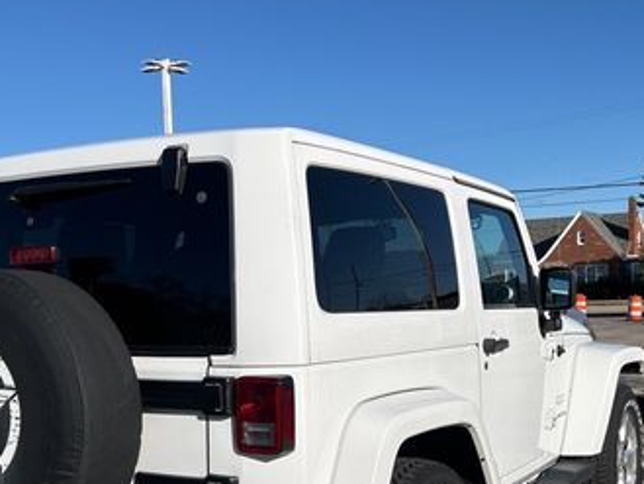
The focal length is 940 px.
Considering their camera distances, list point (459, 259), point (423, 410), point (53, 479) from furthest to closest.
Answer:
point (459, 259) → point (423, 410) → point (53, 479)

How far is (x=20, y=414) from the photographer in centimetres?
290

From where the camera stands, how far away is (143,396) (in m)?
3.12

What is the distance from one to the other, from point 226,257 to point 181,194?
299 mm

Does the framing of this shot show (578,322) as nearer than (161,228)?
No

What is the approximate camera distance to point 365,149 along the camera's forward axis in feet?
11.9

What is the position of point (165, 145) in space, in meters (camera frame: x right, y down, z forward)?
(-0.54, -0.33, 3.28)

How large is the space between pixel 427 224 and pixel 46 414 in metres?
1.81

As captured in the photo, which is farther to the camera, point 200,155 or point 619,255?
point 619,255

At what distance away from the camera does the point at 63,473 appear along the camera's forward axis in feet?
9.30

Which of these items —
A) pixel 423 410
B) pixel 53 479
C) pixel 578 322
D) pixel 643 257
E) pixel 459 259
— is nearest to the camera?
pixel 53 479

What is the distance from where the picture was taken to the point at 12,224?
12.1 ft

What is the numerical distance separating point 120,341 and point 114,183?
0.65m

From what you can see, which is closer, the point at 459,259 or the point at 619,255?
the point at 459,259

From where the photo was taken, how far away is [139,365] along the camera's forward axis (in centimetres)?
316

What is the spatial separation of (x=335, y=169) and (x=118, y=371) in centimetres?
105

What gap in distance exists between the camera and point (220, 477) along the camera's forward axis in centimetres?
295

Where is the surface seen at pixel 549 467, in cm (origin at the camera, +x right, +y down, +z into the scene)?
(124, 123, 503)

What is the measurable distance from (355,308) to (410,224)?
0.67 meters

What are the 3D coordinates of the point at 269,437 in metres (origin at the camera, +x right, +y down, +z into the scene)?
(-0.17, 0.61, 2.90)

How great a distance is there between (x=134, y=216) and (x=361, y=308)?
0.86 m

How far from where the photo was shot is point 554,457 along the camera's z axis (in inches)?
202

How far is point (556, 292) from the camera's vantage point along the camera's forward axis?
517cm
